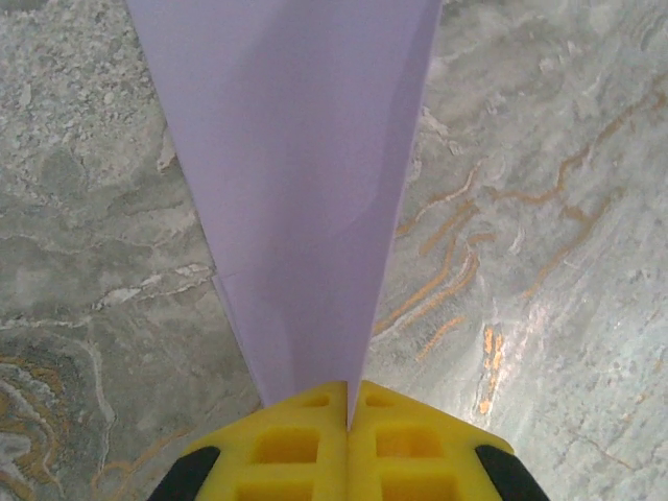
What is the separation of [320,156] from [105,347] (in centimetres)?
7.3

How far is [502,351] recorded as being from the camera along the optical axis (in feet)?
0.366

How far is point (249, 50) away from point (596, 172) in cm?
10.9

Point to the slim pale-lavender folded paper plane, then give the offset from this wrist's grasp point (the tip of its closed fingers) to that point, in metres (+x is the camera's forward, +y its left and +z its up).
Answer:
(303,188), offset (0.019, 0.011, 0.052)

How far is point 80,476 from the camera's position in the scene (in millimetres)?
95

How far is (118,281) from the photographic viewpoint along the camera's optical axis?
10.2 cm

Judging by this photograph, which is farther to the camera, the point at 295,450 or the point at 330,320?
the point at 330,320

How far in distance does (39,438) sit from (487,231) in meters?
0.125

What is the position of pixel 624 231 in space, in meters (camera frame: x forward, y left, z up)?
(0.122, -0.086, 0.006)

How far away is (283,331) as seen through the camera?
0.345 feet

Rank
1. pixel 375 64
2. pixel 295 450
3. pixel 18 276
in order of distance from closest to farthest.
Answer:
pixel 295 450
pixel 18 276
pixel 375 64

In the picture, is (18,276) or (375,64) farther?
(375,64)

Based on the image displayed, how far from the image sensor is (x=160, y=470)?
0.318 feet

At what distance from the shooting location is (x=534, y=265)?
117 mm

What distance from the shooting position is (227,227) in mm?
107

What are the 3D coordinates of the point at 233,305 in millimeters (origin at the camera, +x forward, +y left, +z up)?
(105, 27, -14)

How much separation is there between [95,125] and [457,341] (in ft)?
0.369

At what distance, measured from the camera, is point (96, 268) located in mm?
102
